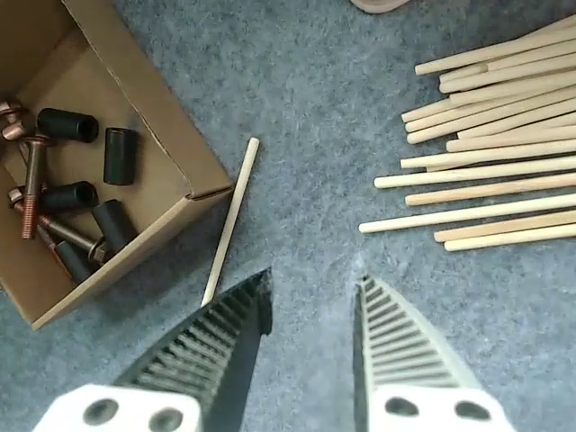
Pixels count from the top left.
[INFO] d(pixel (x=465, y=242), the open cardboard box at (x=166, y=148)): 15.9 centimeters
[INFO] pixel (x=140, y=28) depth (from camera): 24.9 centimeters
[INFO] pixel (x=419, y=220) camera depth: 21.3 centimeters
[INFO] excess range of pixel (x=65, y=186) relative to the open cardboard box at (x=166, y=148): 6.8 centimeters
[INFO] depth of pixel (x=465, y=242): 20.8 centimeters
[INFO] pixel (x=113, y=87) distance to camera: 26.3 centimeters
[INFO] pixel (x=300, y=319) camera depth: 25.4 centimeters
